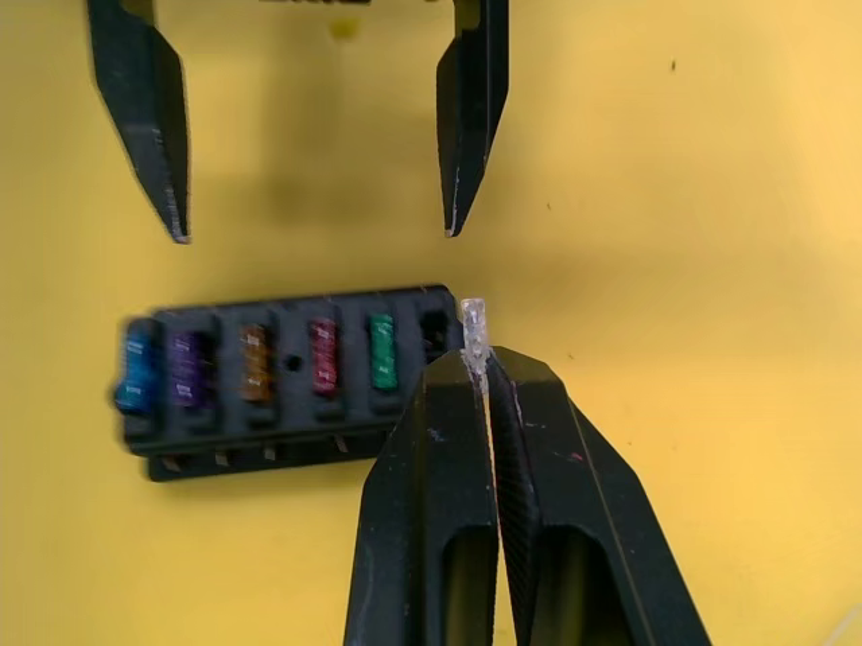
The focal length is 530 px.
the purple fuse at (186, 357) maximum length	2 centimetres
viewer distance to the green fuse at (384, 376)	14 centimetres
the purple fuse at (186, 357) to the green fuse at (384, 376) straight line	5 centimetres
